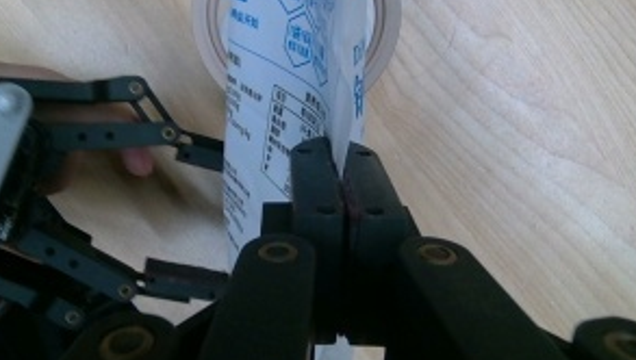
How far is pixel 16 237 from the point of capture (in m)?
0.171

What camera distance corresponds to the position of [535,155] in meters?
0.276

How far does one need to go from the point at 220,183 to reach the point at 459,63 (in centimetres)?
15.2

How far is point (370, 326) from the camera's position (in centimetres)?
8.6

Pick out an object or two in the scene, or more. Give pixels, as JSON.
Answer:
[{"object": "pouch", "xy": [287, 33]}]

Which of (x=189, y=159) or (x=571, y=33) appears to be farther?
(x=571, y=33)

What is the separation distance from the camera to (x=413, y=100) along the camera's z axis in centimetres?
27.1

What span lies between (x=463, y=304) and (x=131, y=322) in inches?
1.71

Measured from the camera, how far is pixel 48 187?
0.615 ft

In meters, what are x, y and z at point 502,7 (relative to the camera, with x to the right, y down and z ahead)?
(0.103, -0.097, 0.267)

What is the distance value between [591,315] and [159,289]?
24.6cm

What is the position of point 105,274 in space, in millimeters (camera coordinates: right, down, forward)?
(-86, 38, 186)

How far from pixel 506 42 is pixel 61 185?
0.795ft

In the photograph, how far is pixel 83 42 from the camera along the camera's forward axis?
261 mm

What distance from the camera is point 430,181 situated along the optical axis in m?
0.276

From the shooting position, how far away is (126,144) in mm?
184

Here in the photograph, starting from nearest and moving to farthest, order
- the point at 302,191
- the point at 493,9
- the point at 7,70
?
the point at 302,191
the point at 7,70
the point at 493,9

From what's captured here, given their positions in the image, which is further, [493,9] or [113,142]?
[493,9]
